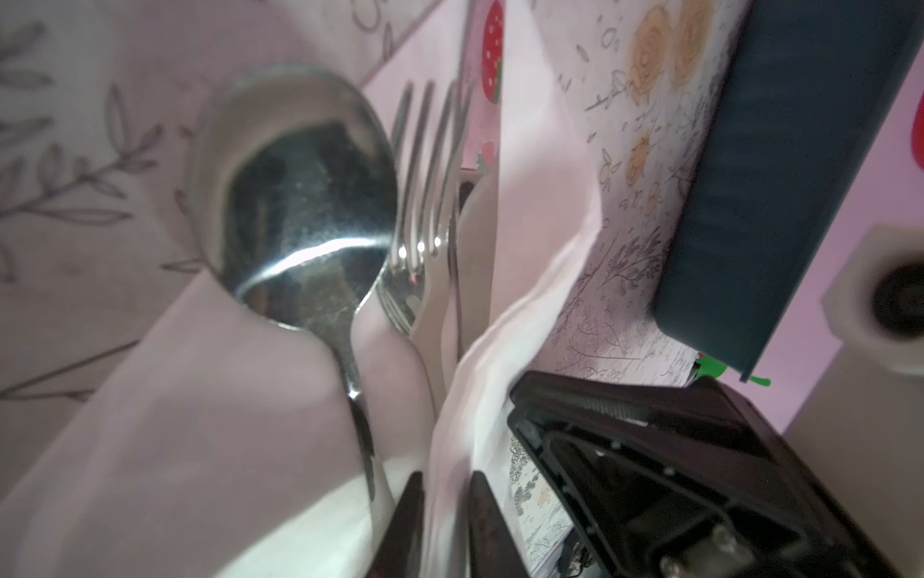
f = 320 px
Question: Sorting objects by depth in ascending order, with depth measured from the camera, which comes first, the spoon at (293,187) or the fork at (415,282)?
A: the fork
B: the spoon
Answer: B

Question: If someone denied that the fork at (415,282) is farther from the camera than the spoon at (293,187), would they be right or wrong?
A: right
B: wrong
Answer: B

